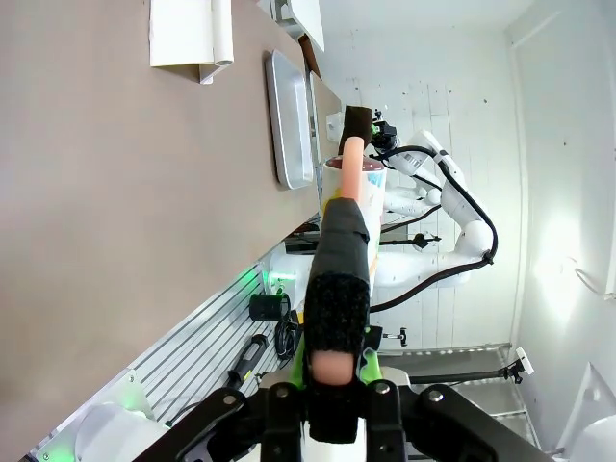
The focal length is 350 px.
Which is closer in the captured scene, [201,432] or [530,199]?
[201,432]

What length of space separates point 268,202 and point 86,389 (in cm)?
56.4

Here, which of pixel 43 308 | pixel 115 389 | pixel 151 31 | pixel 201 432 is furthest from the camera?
pixel 115 389

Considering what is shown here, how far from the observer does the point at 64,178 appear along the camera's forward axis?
26.4cm

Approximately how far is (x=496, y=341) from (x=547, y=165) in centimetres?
224.5

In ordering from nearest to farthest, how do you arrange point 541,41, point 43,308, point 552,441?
1. point 43,308
2. point 552,441
3. point 541,41

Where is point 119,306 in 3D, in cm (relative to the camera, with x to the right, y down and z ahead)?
(-20.2, 7.5, 33.3)

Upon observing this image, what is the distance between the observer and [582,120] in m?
2.01

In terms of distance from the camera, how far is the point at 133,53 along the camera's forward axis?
1.125 ft

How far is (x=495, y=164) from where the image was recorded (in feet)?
11.21

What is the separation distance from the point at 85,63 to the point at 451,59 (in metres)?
3.97

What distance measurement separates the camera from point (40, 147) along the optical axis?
23.6 centimetres

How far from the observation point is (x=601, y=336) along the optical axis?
1.79 meters

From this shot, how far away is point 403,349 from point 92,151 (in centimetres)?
440.2

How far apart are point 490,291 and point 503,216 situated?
0.90 metres

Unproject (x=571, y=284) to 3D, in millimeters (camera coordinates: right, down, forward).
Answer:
(2213, 404, 2334)

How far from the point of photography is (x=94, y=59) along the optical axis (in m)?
0.29

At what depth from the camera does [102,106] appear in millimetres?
307

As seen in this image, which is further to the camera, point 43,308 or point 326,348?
point 43,308

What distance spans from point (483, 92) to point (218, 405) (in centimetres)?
408.9

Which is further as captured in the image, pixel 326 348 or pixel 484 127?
pixel 484 127

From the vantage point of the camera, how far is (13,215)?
8.28 inches

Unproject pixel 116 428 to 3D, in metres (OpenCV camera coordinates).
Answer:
(-0.255, 0.257, 0.367)
